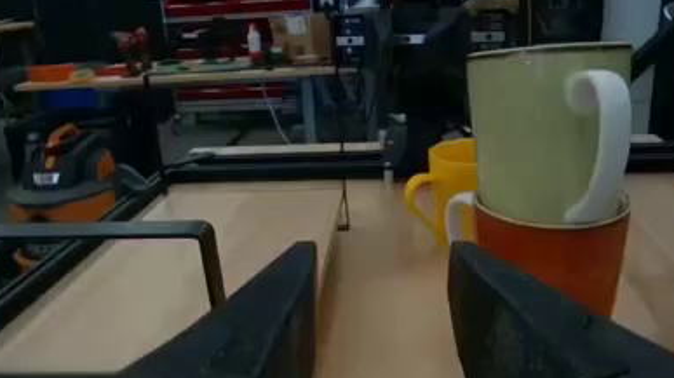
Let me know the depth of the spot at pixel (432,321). 0.44m
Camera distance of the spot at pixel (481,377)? 0.09m
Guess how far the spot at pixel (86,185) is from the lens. 1.96m
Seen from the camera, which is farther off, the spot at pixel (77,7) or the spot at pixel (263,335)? The spot at pixel (77,7)
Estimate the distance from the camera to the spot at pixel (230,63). 2.86m
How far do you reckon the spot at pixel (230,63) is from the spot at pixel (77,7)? 1.97m
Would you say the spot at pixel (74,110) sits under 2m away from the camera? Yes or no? No
